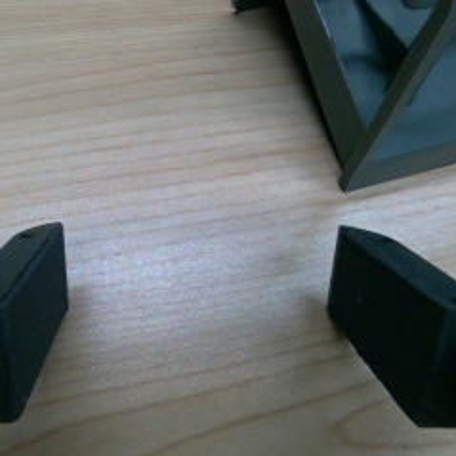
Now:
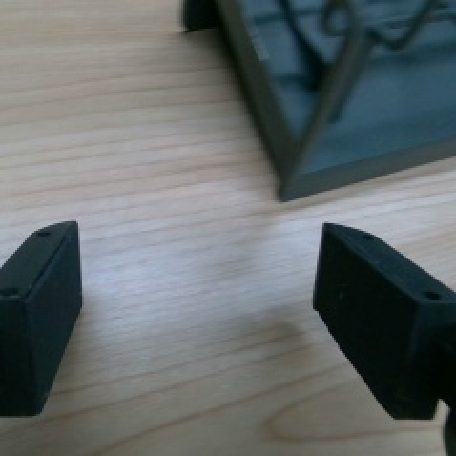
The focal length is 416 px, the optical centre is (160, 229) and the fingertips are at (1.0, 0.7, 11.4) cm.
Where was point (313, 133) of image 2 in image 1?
[383, 116]
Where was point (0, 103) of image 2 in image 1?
[48, 91]
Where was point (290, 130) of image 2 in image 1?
[358, 114]
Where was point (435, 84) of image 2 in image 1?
out of view
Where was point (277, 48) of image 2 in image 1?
[342, 26]
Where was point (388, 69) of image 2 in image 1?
out of view
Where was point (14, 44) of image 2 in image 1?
[61, 30]
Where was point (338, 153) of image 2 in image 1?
[411, 138]
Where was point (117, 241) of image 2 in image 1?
[171, 232]
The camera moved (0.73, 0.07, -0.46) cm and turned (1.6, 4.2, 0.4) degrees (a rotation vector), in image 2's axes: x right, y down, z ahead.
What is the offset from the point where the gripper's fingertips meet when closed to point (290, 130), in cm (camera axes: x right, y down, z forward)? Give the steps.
Same point in image 1: (358, 114)
Lens distortion: small
With the camera's turn undone = (358, 114) rotated by (-1.6, -4.2, -0.4) degrees = (320, 129)
Parallax in x = 320 - 290 = 30 px
Pixels from centre = 320 - 160 = 160 px
Depth = (focal length * move right - pixels from centre * move ahead) / parallax = (416 * 0.73 - 160 * (-0.46)) / 30 = (303.68 - (-73.6)) / 30 = 377.28 / 30 = 12.6 cm
Right of the camera = (x - centre x) * depth / focal length = (290 - 160) * 12.6 / 416 = 3.9 cm
Down from the camera = (y - centre y) * depth / focal length = (130 - 229) * 12.6 / 416 = -3.0 cm
From the fingertips = (right, down, depth) - fingertips = (3.9, -3.0, 12.6) - (1.0, 0.7, 11.4) = (2.9, -3.7, 1.2) cm
Would closing now pinch that exact spot? no
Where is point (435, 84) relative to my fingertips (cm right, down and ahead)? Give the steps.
Same point in image 1: out of view, so can't triangulate
Estimated depth ~ 13.9 cm
Right of the camera = (x - centre x) * depth / focal length = (435 - 160) * 13.9 / 416 = 9.2 cm
Down from the camera = (y - centre y) * depth / focal length = (84 - 229) * 13.9 / 416 = -4.8 cm
From the fingertips = (right, down, depth) - fingertips = (9.2, -4.8, 13.9) - (1.0, 0.7, 11.4) = (8.2, -5.5, 2.5) cm
Would closing now pinch that exact spot? no
